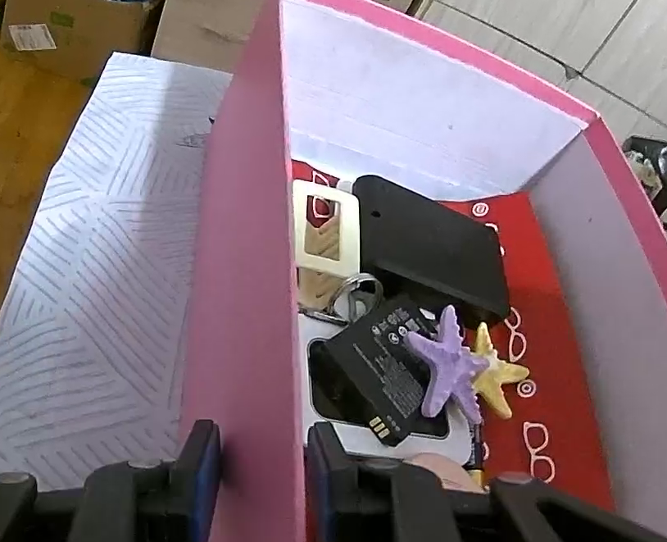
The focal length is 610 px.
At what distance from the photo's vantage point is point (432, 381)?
244 mm

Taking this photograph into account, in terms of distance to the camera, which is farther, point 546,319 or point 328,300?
point 546,319

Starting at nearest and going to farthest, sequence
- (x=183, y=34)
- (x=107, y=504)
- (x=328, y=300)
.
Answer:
(x=107, y=504)
(x=328, y=300)
(x=183, y=34)

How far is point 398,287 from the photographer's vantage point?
0.273 metres

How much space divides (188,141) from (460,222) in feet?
0.492

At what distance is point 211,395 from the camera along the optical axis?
6.89 inches

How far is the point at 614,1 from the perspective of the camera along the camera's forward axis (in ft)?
3.373

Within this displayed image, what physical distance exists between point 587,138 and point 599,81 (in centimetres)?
99.5

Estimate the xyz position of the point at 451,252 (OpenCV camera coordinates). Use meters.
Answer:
(0.058, -0.009, 0.297)

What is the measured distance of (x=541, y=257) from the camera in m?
0.336

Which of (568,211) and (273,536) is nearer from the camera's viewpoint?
(273,536)

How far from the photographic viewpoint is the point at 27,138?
110.8cm

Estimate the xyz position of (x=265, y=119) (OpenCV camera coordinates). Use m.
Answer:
(-0.022, -0.049, 0.193)

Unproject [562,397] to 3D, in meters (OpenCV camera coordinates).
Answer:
(0.114, 0.061, 0.283)

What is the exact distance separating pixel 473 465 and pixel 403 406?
0.043 meters

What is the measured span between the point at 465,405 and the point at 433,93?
159 mm

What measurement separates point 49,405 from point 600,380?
0.252 metres

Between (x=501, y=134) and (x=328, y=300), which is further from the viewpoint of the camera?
(x=501, y=134)

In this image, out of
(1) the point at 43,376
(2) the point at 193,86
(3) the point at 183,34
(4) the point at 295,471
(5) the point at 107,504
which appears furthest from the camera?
(3) the point at 183,34

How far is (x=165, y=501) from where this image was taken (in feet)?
0.304

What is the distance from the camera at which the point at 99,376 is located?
211 millimetres

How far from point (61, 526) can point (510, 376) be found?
0.768 ft

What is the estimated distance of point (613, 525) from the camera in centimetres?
7.5
